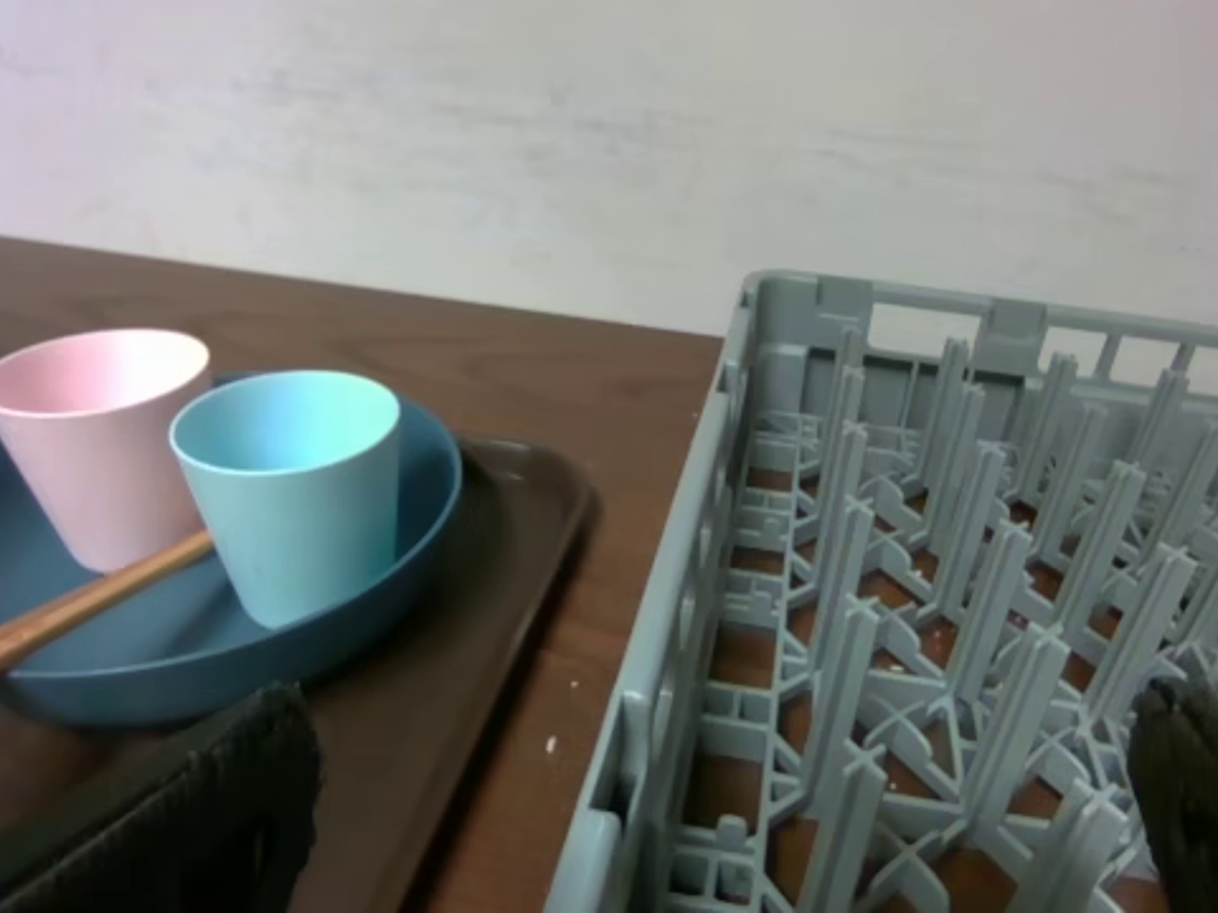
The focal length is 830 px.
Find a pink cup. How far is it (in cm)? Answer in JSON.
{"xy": [72, 417], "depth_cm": 28.5}
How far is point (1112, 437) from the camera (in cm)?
44.1
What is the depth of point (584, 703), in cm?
31.3
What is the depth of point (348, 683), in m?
0.308
